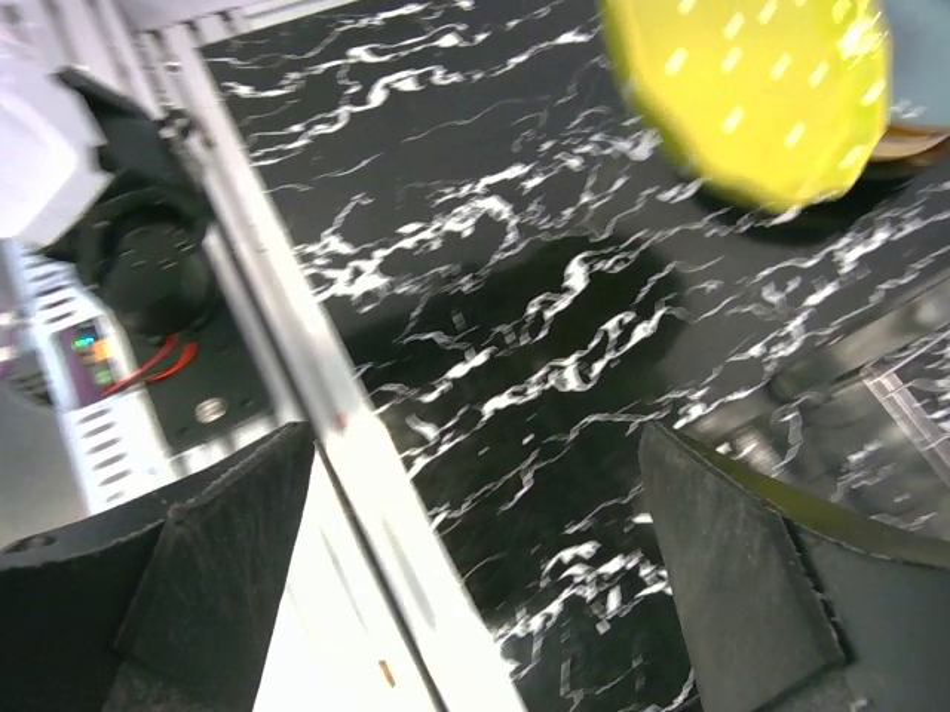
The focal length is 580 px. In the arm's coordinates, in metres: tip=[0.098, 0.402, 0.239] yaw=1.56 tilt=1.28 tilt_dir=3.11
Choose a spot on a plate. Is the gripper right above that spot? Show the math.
Plate: pixel (763, 92)
Where the gripper would land: (453, 539)
Offset right in the image ≈ 0.156 m
Offset up in the image ≈ 0.209 m
Image right, in the arm's axes = (cos(yaw), sin(yaw)) = (cos(1.56), sin(1.56)) = (0.011, 1.000)
Image up, in the arm's axes = (-sin(yaw), cos(yaw)) = (-1.000, 0.011)
Move = offset right × image right + offset up × image up = 0.156 × (0.011, 1.000) + 0.209 × (-1.000, 0.011) = (-0.207, 0.158) m
New position = tip + move = (0.098, 0.402) + (-0.207, 0.158) = (-0.109, 0.560) m
Length of the move = √((-0.207)² + 0.158²) = 0.260 m
Lined up (within 0.02 m)? 0.260 ≥ 0.02, so no
